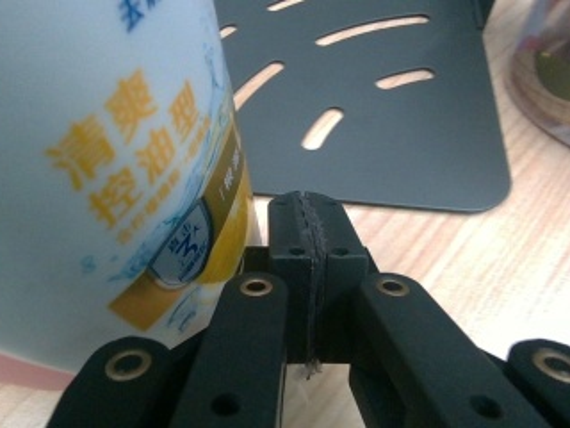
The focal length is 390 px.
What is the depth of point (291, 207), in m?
0.10
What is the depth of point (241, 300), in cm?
7.0
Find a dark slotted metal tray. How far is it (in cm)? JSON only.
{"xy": [410, 154], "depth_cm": 14.4}
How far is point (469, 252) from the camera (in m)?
0.12
